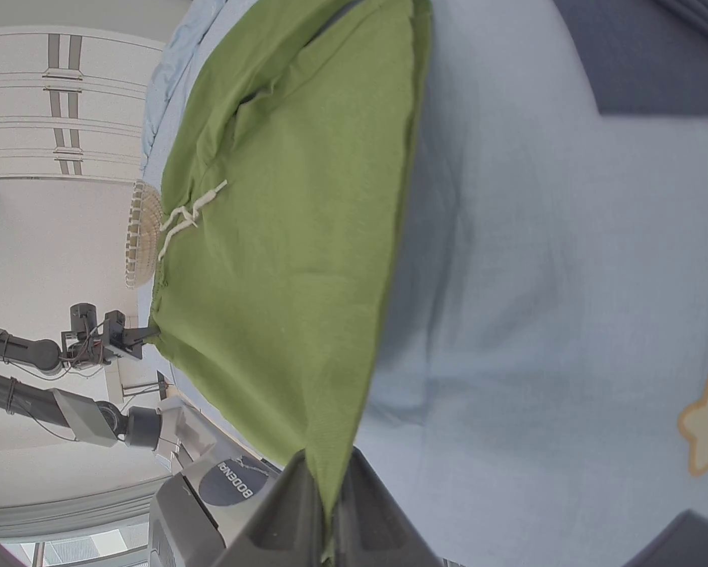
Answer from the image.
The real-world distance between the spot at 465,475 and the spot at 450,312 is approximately 7.9 cm.
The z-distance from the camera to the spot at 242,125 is 20.3 cm.
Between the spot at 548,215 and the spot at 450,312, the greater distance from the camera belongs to the spot at 450,312.
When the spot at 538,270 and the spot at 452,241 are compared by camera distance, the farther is the spot at 452,241.
